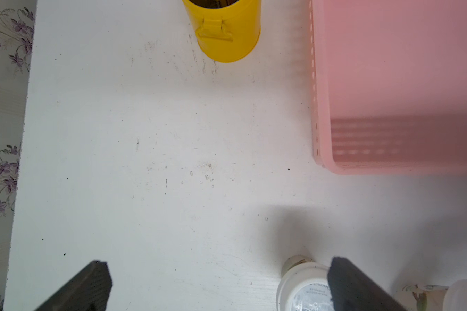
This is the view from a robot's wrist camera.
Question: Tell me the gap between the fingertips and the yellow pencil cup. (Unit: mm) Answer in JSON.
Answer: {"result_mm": 212}

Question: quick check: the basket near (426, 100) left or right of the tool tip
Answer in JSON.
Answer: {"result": "right"}

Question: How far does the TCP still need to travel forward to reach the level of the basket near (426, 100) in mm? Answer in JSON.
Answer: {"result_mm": 212}

